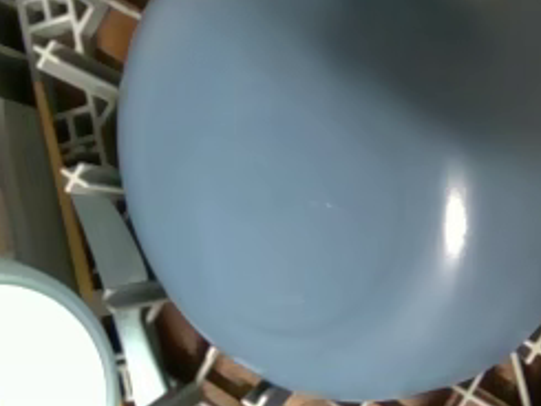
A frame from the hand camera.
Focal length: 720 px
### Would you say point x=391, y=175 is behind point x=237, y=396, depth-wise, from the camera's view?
no

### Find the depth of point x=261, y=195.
9.6 inches

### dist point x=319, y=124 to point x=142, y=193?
3.5 inches

